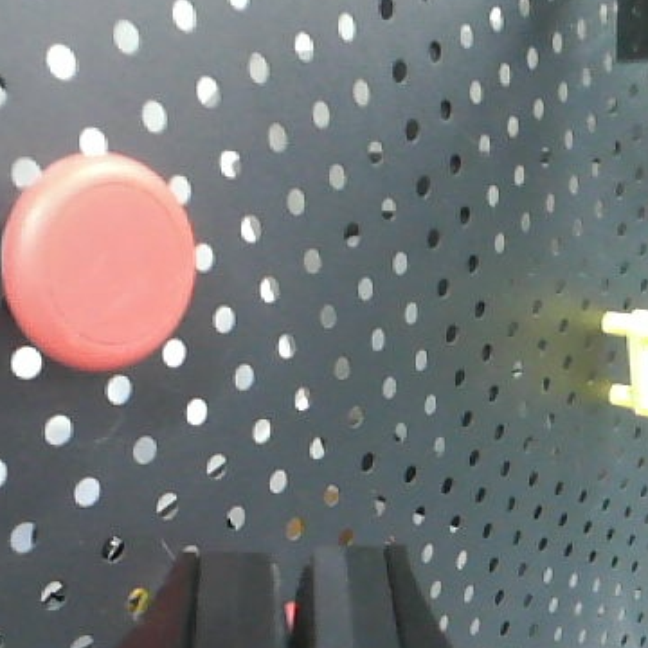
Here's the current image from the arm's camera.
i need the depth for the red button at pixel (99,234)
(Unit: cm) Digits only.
16.3
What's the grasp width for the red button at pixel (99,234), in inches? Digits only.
1.5
